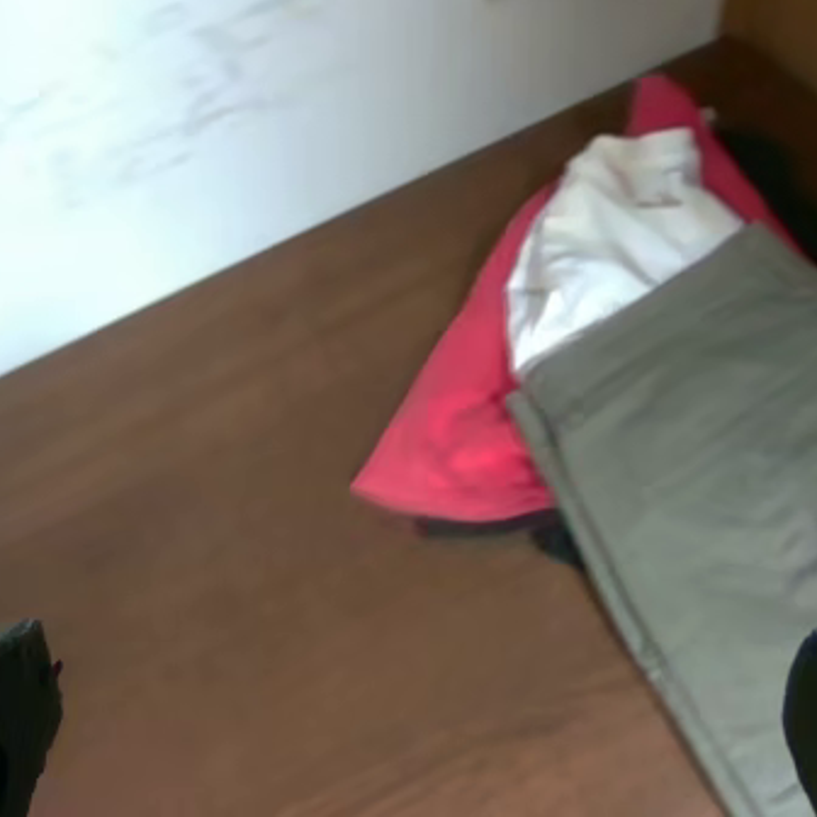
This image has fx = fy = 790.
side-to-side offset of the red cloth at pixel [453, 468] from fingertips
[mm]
Right: 18 millimetres
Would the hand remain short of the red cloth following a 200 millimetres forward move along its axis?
Yes
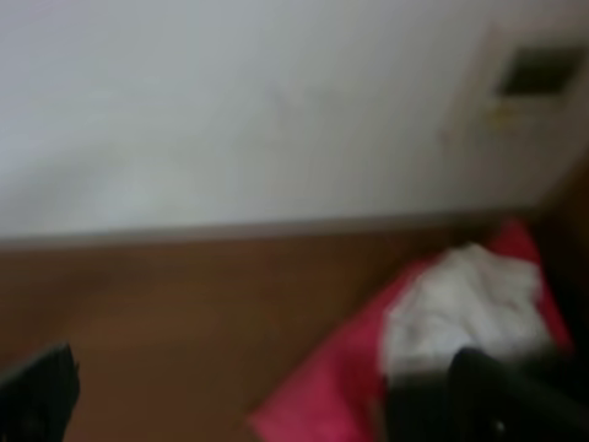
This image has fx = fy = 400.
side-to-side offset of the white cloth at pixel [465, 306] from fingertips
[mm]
Right: 209 millimetres
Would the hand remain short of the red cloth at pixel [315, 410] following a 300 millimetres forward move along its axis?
No
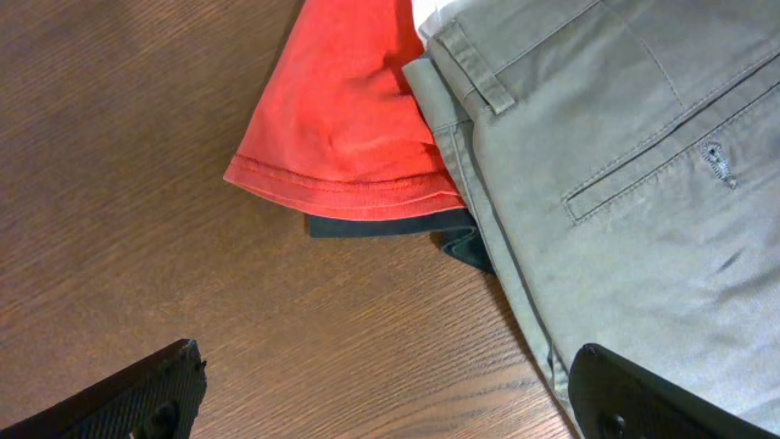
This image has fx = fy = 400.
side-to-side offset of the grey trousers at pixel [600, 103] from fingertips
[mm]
Right: 100 millimetres
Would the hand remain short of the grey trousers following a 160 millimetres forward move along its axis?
No
